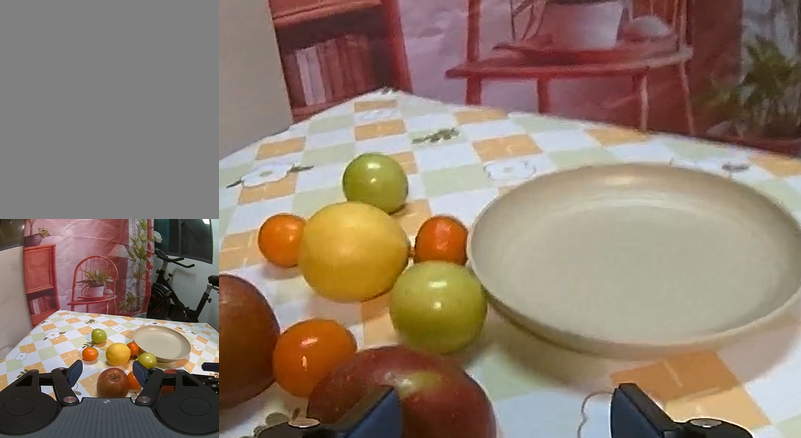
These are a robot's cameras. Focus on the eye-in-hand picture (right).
the lemon at x=353, y=260 width (real) ... 63 mm
the lemon at x=353, y=260 depth value ... 301 mm
